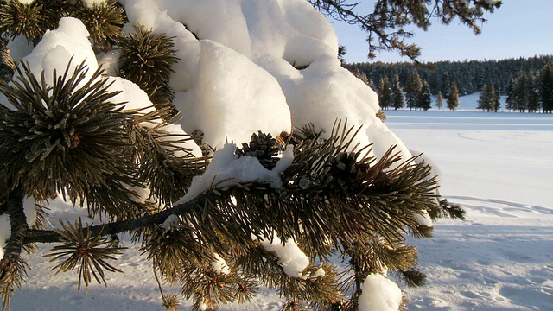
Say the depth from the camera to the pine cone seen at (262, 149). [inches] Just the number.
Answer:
15.2
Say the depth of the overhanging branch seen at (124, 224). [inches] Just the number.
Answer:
16.3
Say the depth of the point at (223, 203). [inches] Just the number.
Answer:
15.5
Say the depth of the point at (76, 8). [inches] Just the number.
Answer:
23.2
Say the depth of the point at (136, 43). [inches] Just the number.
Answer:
22.9
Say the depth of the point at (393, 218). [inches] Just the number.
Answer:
14.4
